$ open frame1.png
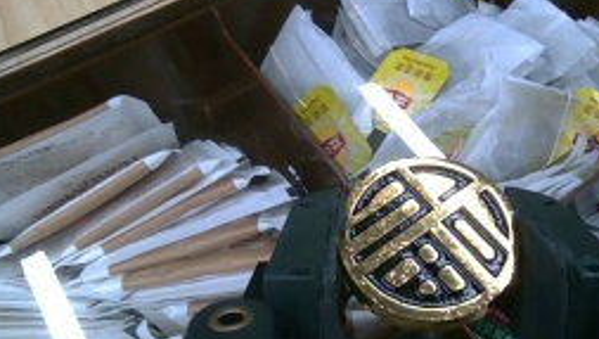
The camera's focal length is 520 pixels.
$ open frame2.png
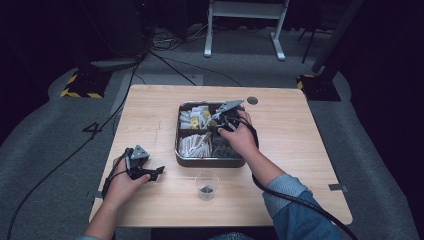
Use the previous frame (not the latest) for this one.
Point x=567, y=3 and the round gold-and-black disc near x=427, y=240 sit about 6.1 inches from each other.
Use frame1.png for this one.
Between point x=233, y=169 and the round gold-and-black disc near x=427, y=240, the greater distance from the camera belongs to point x=233, y=169.
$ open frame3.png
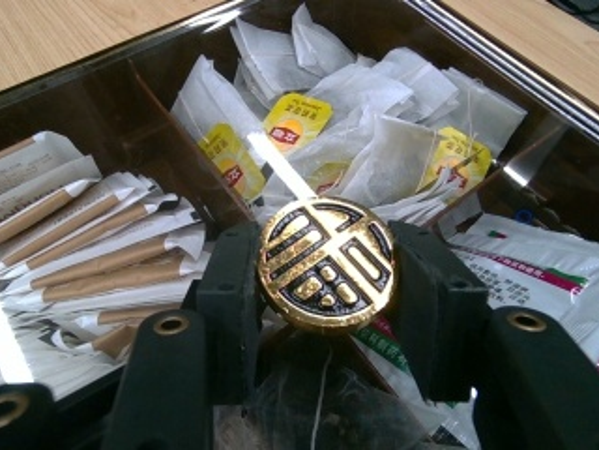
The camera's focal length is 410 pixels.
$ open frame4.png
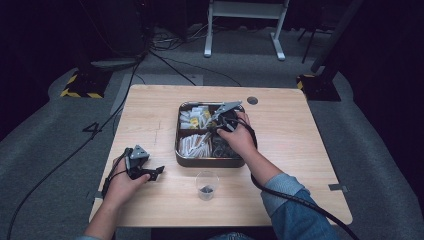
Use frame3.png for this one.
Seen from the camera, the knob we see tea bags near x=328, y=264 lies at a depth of 3.5 inches.
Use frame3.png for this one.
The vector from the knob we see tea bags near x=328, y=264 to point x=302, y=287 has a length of 0.3 inches.
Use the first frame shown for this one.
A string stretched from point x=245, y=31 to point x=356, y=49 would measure 1.6 inches.
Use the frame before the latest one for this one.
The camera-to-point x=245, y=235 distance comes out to 3.7 inches.
